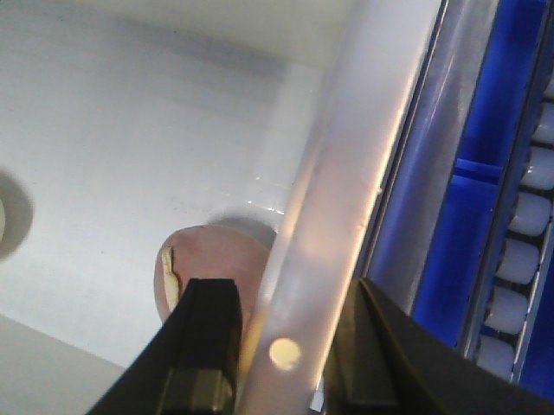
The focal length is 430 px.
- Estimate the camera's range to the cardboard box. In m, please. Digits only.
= Not visible.
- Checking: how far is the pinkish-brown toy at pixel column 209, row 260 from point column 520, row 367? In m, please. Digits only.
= 0.221
